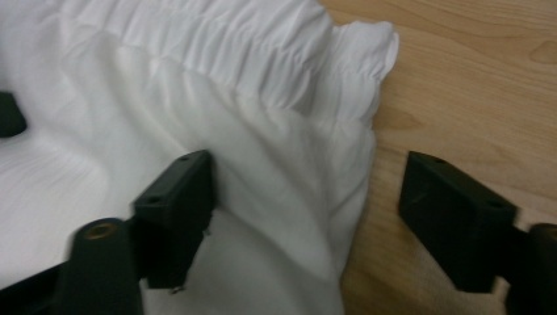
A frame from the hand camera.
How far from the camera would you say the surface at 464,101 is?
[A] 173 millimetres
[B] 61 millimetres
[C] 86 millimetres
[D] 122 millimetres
[D] 122 millimetres

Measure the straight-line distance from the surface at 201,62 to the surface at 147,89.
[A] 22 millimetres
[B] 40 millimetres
[A] 22 millimetres

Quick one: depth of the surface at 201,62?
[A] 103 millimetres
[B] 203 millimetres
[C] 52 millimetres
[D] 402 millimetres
[A] 103 millimetres

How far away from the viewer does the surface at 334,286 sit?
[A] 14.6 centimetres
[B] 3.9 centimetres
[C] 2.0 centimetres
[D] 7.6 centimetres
[D] 7.6 centimetres

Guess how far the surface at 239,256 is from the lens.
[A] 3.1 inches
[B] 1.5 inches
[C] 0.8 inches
[A] 3.1 inches

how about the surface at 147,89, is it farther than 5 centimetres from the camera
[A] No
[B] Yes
[B] Yes

